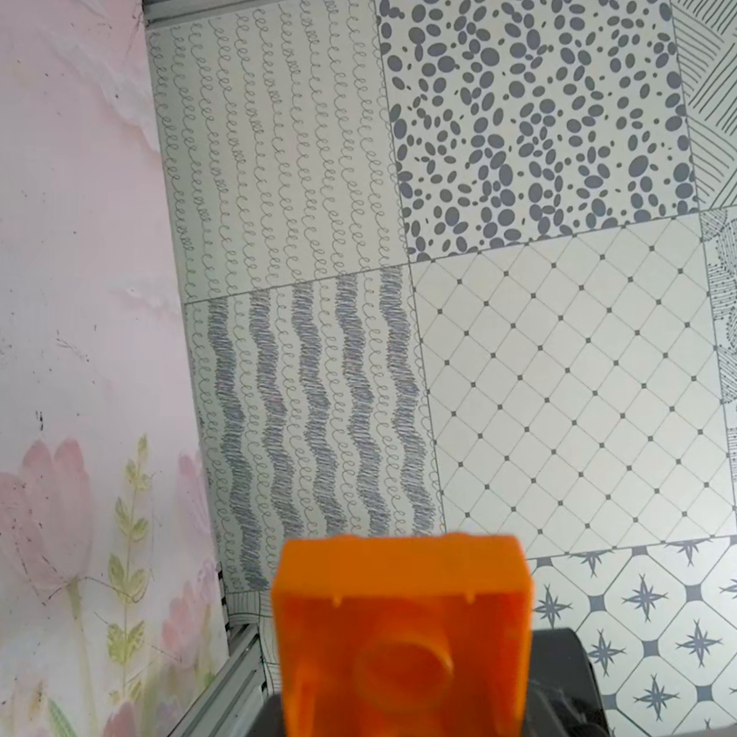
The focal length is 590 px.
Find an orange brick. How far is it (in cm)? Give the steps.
Pixel: (399, 617)
Opposite edges: (287, 731), (519, 731)
Apparent span = 519 - 287 = 232 px
Actual span: about 3.0 cm
Depth = focal length * actual span / apparent span = 590 * 3.0 / 232 = 7.6 cm
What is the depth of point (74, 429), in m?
0.45
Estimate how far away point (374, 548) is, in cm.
7.7
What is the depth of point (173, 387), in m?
0.62
